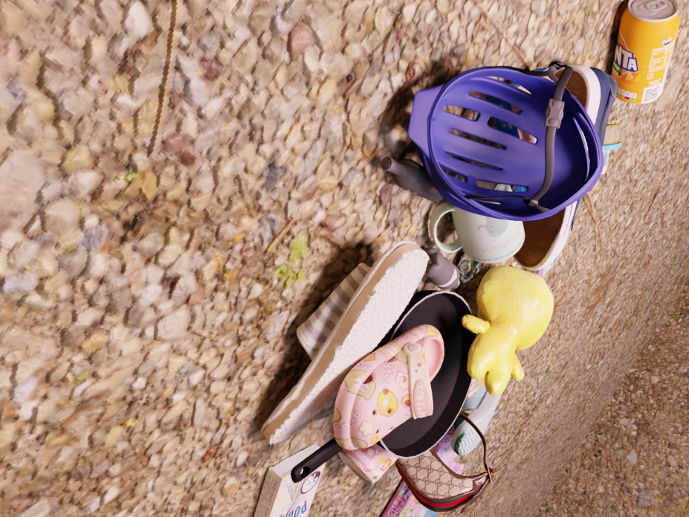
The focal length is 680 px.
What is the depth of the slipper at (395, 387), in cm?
77.5
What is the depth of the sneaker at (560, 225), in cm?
94.5
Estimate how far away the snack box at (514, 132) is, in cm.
81.7
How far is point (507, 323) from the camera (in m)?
0.909
